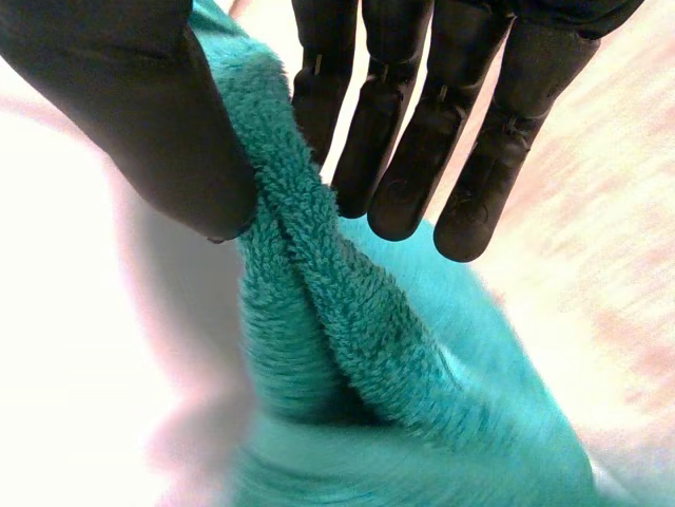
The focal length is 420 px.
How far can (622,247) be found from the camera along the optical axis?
526 mm

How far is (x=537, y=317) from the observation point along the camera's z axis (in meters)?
0.578

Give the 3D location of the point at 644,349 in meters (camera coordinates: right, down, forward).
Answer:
(0.389, 0.124, 0.515)

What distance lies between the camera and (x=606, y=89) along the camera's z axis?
0.533 metres

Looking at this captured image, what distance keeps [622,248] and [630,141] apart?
137 millimetres

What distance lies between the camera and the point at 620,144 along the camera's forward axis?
1.727 ft

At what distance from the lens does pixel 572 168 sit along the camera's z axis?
555 mm

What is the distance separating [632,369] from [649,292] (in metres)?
0.100

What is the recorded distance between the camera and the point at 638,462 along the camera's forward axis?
519mm

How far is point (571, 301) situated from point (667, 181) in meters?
0.185

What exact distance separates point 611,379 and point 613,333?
6.1 cm

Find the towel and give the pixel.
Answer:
(348, 318)

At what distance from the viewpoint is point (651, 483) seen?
0.512 metres

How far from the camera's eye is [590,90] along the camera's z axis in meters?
0.543

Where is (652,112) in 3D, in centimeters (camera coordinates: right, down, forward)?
(39.4, -17.0, 50.9)
